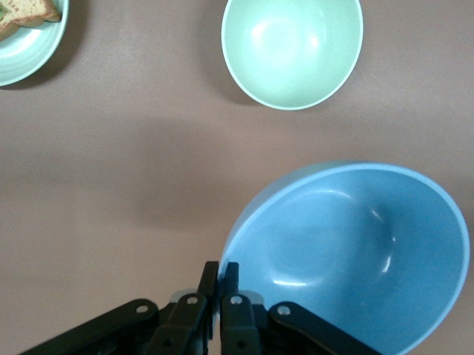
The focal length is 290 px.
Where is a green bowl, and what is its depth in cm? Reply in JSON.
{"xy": [292, 51], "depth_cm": 31.4}
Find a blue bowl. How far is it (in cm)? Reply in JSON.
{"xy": [358, 242], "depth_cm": 19.2}
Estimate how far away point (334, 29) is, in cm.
29.1
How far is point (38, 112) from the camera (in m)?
0.323
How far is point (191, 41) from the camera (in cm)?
31.2
